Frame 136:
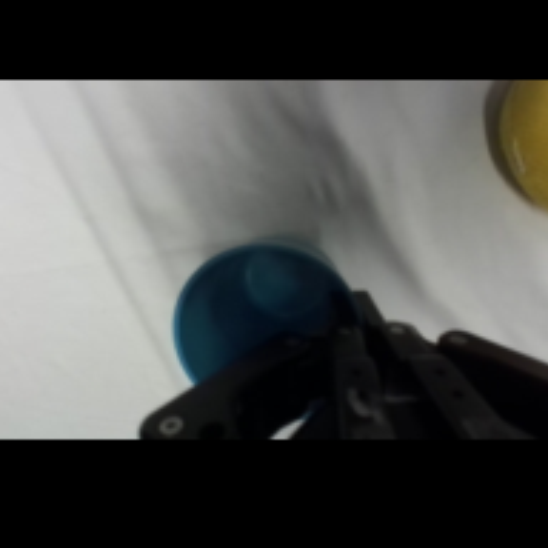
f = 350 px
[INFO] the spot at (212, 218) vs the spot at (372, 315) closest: the spot at (372, 315)
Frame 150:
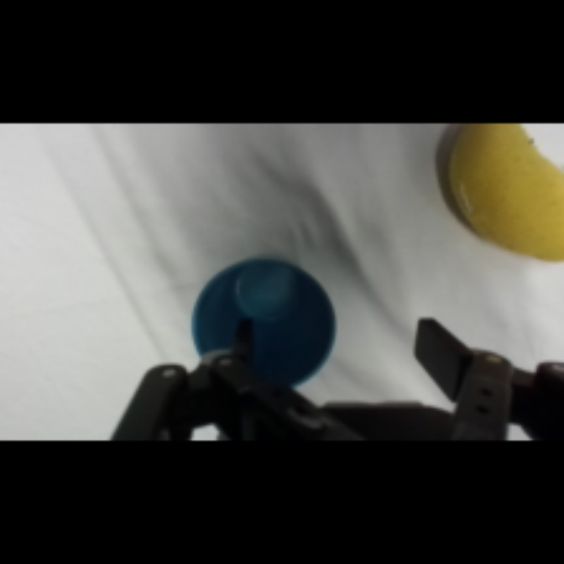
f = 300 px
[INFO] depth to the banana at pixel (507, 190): 18.2 cm
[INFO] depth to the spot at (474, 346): 24.7 cm
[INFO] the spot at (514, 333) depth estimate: 24.5 cm
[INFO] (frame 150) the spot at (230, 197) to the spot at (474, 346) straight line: 22.6 cm
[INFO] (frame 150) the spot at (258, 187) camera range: 21.8 cm
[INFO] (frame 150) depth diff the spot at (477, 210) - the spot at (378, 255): -3.6 cm
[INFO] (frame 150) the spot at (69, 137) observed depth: 21.1 cm
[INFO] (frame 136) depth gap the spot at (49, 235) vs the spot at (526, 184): 4.9 cm
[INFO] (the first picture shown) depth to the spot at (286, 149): 20.8 cm
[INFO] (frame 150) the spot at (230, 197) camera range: 22.0 cm
